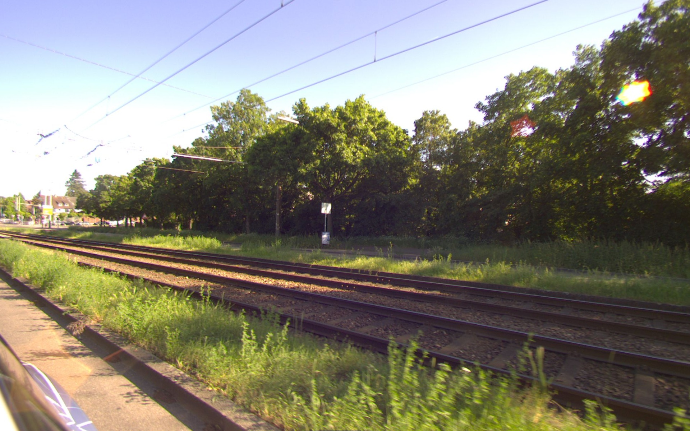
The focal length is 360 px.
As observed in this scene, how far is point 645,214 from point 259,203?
3361 centimetres

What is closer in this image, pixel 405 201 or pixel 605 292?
pixel 605 292

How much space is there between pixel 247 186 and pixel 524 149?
2652 centimetres

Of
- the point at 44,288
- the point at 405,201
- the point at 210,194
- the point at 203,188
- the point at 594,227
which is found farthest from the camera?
the point at 210,194

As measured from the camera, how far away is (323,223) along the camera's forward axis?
1294 inches

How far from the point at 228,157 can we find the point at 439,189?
2107 centimetres

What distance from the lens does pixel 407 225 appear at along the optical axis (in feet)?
90.4

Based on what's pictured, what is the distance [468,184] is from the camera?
82.9 ft

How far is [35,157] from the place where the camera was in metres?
22.4

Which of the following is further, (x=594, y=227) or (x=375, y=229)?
(x=375, y=229)

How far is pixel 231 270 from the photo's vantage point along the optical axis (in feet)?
39.7

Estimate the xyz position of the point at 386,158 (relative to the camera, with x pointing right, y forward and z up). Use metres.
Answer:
(3.53, 26.99, 4.05)

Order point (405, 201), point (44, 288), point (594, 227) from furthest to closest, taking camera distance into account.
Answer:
point (405, 201) > point (594, 227) > point (44, 288)

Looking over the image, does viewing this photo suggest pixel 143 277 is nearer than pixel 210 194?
Yes

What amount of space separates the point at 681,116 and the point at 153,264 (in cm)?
2262

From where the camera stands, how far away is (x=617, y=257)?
13.9 m

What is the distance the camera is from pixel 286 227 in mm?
38468

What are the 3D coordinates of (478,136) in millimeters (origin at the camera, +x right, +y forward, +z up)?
(9779, 25204, 5326)

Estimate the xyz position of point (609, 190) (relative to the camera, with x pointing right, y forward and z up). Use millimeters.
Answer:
(16818, 22343, 1449)

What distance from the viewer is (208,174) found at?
40.1 metres

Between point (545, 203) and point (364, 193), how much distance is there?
52.4ft

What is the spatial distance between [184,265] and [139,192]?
5106 cm

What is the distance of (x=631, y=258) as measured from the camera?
13309 mm
